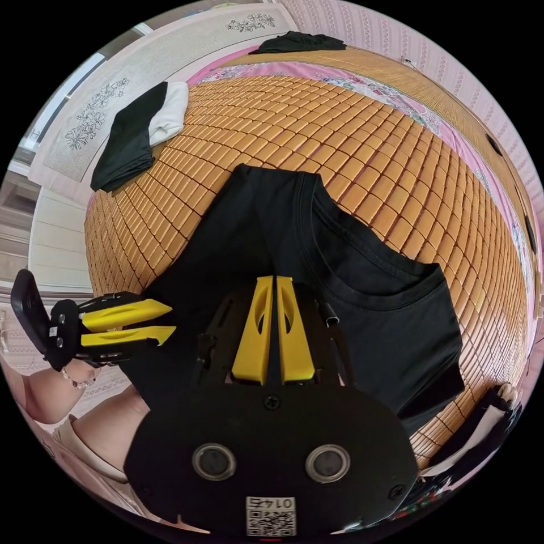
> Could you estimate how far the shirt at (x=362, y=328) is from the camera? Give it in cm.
12.3 cm.
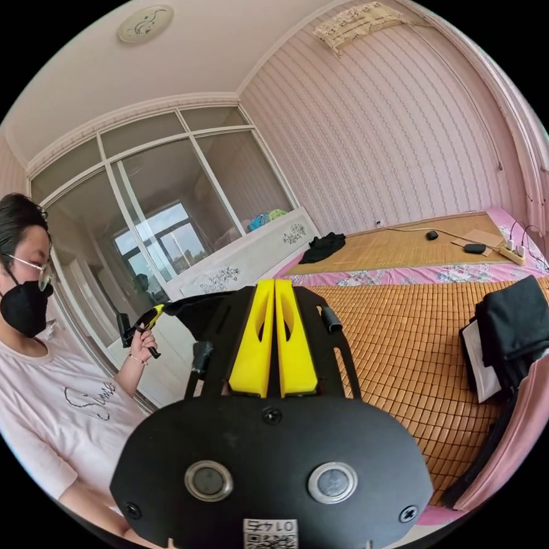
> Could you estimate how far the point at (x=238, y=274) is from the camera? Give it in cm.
135.7 cm.
